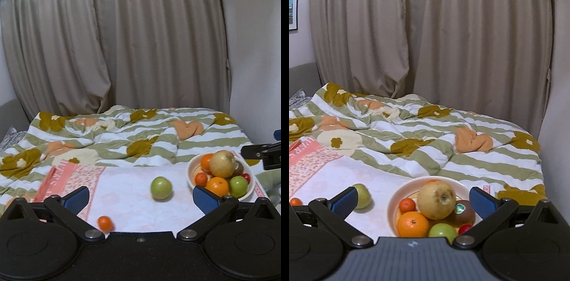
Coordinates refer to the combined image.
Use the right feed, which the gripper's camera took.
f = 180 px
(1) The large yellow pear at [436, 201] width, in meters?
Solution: 0.070 metres.
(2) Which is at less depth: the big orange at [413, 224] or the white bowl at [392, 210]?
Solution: The big orange.
